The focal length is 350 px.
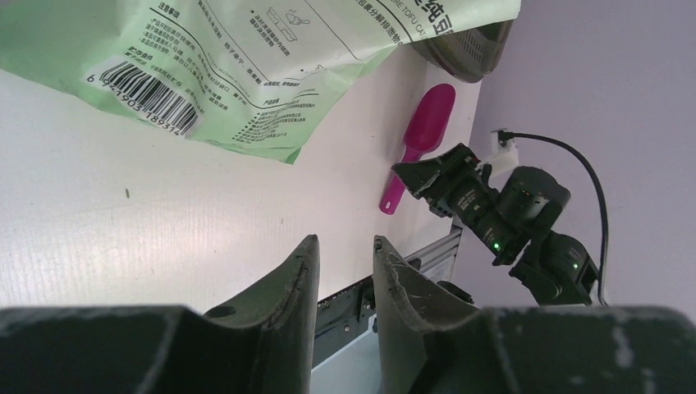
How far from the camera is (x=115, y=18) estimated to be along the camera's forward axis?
195 mm

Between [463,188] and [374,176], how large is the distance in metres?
0.139

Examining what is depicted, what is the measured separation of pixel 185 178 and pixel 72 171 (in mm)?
86

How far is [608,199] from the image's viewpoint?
704mm

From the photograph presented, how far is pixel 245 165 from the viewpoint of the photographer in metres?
0.376

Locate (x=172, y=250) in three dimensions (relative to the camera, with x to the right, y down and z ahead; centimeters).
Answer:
(-17.2, 5.1, 34.1)

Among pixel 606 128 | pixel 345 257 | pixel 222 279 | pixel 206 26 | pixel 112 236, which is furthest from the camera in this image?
pixel 606 128

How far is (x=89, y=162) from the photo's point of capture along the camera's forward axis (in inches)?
10.58

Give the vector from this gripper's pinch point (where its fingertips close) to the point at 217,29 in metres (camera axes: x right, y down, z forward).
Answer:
(-0.079, -0.121, 0.064)

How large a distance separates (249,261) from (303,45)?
0.910 ft

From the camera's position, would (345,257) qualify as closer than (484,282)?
Yes

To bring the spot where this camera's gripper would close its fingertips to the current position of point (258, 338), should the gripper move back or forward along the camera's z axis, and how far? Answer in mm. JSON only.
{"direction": "back", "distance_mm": 101}

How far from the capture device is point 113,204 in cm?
29.0

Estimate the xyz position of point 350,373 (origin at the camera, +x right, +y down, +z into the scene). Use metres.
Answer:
(0.000, 0.344, 0.687)

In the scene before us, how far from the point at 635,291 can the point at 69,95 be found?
931 millimetres

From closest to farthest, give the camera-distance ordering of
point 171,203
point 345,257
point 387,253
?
point 387,253 < point 171,203 < point 345,257

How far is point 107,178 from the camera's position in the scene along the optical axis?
281 millimetres

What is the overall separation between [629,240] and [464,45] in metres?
0.525

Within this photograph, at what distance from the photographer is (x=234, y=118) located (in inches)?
9.85

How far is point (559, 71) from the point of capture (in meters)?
0.723

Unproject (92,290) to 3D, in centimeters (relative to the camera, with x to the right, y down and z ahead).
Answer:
(-21.8, 7.8, 29.6)

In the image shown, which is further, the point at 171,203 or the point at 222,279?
the point at 222,279

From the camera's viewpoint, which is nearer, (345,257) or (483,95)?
(345,257)

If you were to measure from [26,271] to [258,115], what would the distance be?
20.9 cm

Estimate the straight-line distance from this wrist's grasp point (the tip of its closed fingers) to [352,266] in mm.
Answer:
447

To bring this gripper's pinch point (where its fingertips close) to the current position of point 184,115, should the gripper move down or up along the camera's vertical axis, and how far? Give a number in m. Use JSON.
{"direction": "up", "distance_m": 0.077}

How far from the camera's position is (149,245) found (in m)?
0.322
